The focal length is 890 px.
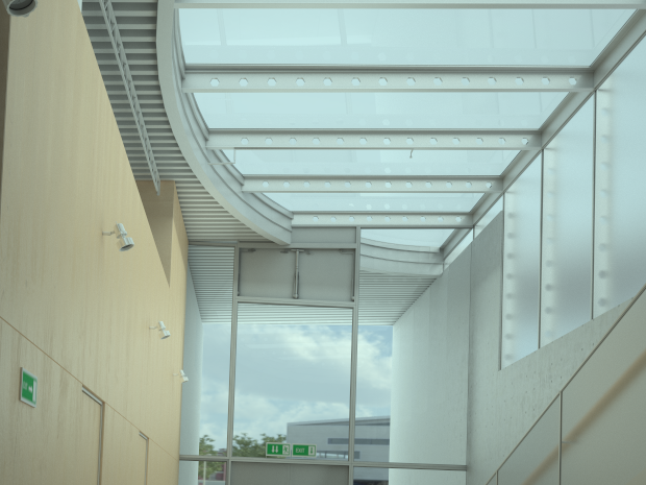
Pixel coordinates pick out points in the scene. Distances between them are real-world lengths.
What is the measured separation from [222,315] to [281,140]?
3.82 metres

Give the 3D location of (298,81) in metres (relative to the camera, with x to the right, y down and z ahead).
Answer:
(-0.28, -1.70, 10.55)

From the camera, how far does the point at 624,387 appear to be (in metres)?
4.98

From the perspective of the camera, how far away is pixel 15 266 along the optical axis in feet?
12.9

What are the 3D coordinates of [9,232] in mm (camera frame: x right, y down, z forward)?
(-1332, -38, 3871)

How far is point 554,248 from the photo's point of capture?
11.2m

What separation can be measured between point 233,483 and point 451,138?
6198mm

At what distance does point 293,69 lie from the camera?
10.2 metres

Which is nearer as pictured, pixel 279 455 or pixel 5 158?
pixel 5 158

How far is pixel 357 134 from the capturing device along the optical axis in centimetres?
1196

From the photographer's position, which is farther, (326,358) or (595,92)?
(326,358)

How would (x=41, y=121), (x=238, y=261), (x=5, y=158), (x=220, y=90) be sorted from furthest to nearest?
(x=238, y=261), (x=220, y=90), (x=41, y=121), (x=5, y=158)

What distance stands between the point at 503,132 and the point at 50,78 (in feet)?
27.2

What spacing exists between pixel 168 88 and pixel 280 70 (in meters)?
1.45

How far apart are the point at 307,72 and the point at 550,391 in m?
4.59

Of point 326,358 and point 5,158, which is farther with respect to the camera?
point 326,358

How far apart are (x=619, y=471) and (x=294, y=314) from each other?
10.0 m

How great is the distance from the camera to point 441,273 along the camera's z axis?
15.1m

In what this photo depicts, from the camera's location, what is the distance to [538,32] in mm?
9719

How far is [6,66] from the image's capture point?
392cm

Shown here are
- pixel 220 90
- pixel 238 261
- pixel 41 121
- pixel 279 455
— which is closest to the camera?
pixel 41 121

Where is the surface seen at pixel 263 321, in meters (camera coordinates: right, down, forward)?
(-0.98, 1.29, 14.61)

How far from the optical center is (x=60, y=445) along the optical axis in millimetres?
4827
